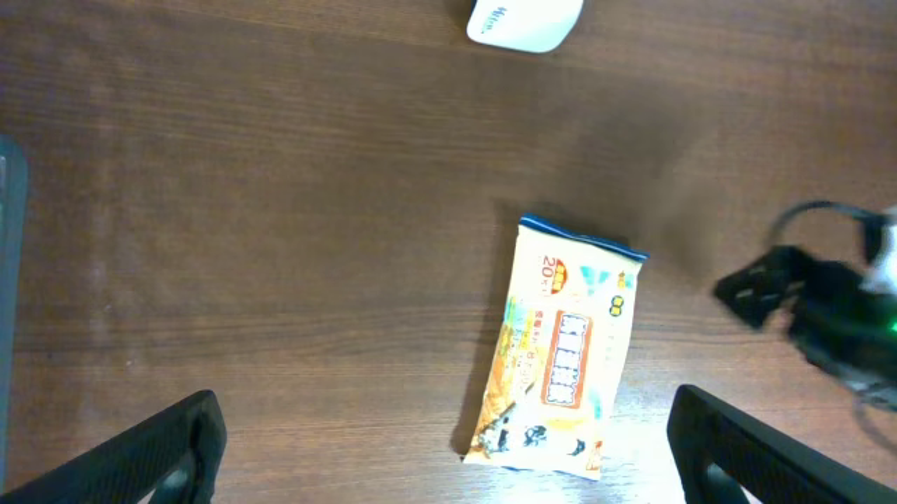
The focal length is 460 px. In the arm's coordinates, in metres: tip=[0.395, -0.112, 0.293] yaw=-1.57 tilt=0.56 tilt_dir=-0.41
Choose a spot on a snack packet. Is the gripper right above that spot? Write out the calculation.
Snack packet: at (558, 359)
Going straight down, the gripper lands at: (360, 308)
Error right in the image ≈ 0.187 m
Error up in the image ≈ -0.048 m
Image right, in the arm's axes = (cos(yaw), sin(yaw)) = (cos(-1.57), sin(-1.57)) = (0.001, -1.000)
Image up, in the arm's axes = (-sin(yaw), cos(yaw)) = (1.000, 0.001)
Move = error right × image right + error up × image up = 0.187 × (0.001, -1.000) + (-0.048) × (1.000, 0.001) = (-0.048, -0.187) m
New position = tip + move = (0.395, -0.112) + (-0.048, -0.187) = (0.347, -0.299) m
Length of the move = √((-0.048)² + (-0.187)²) = 0.193 m
Lined up (within 0.02 m)? 0.193 ≥ 0.02, so no
